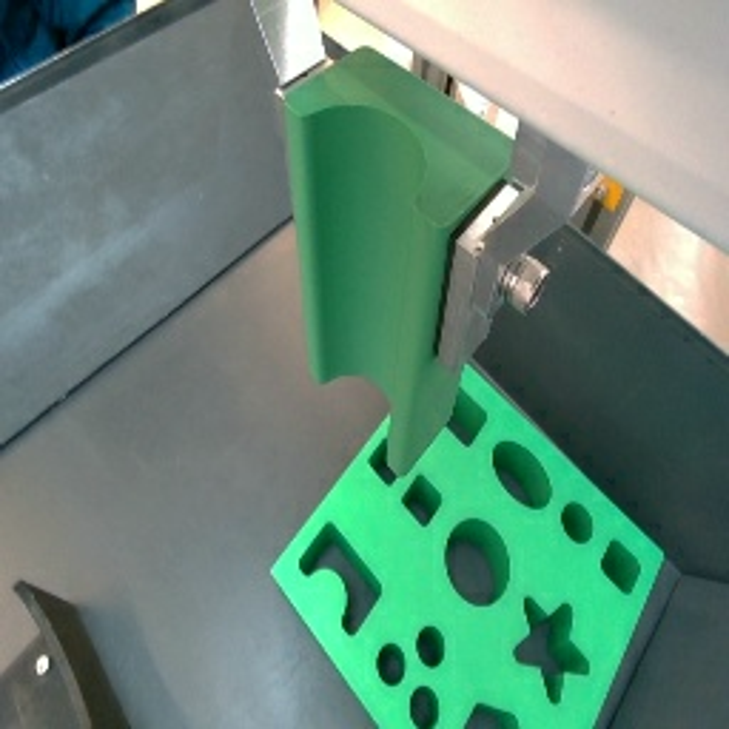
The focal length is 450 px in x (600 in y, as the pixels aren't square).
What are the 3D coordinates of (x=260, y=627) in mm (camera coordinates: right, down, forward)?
(-83, 172, 385)

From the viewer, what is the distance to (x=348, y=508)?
1.237ft

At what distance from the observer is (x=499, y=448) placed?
41.1cm

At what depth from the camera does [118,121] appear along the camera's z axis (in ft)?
1.505

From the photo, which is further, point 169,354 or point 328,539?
point 169,354

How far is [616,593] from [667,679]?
6.9 centimetres

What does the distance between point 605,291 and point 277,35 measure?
12.69 inches

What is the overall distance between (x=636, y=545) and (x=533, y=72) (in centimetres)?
38.7

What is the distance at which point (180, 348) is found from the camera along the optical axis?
1.637 feet

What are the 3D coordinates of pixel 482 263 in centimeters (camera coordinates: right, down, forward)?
(3.0, -1.8, 10.7)

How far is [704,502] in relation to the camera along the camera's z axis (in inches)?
14.28

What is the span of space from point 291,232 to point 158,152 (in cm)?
16.8

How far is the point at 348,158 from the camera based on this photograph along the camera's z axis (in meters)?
0.137

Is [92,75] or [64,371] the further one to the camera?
[64,371]

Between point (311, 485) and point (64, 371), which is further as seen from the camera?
point (64, 371)

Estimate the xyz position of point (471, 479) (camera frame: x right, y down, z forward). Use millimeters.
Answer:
(100, 76, 387)

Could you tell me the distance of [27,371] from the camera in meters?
0.450

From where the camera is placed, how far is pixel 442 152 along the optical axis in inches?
4.62

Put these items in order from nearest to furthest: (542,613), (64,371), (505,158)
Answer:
(505,158)
(542,613)
(64,371)

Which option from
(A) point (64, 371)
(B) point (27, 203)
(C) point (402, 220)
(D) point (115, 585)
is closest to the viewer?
(C) point (402, 220)

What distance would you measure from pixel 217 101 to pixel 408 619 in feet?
1.518

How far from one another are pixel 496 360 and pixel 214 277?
33.8 centimetres

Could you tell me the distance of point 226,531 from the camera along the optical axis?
41.8cm
